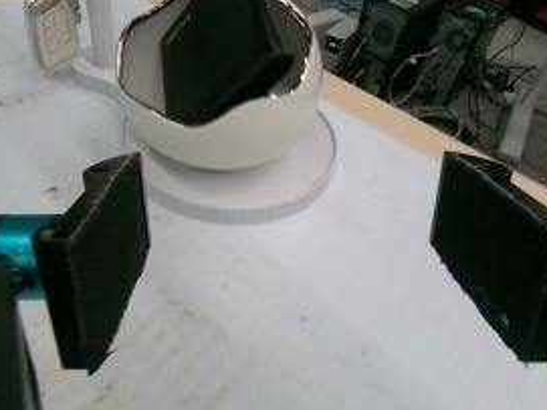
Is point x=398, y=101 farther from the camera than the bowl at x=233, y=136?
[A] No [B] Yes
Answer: B
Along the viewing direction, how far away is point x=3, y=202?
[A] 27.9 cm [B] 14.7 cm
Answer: A
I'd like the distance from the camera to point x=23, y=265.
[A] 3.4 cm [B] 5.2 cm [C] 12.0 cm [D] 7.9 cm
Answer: D
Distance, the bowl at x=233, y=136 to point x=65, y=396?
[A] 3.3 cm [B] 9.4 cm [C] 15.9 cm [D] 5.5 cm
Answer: C
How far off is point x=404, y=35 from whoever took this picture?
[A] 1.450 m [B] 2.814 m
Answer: A
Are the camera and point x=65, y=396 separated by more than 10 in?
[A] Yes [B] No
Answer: B
